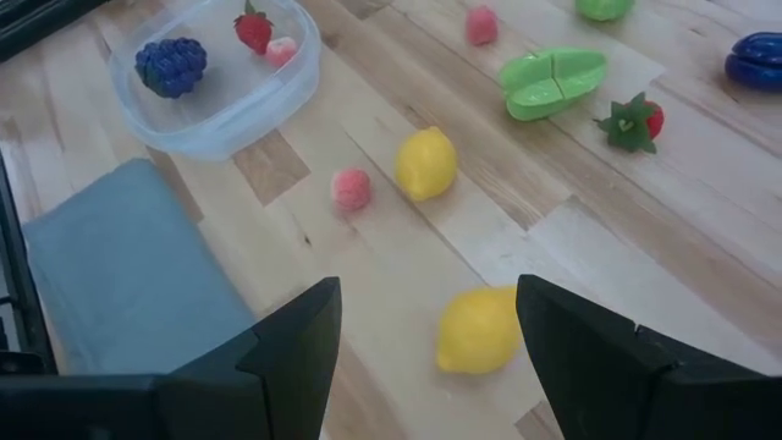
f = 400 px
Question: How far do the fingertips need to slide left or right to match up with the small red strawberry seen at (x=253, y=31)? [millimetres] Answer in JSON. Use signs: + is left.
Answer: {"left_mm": 140}

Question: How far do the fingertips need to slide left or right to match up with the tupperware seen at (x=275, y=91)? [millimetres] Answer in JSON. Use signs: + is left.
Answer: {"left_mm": 105}

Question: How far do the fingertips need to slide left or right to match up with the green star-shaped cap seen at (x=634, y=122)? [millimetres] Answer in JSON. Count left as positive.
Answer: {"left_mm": -146}

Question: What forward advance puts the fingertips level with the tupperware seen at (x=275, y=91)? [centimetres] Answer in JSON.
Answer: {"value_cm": 23.8}

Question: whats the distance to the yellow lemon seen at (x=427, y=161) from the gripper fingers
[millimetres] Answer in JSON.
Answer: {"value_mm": 163}

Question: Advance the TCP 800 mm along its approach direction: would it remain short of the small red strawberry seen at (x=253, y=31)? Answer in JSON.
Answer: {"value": false}

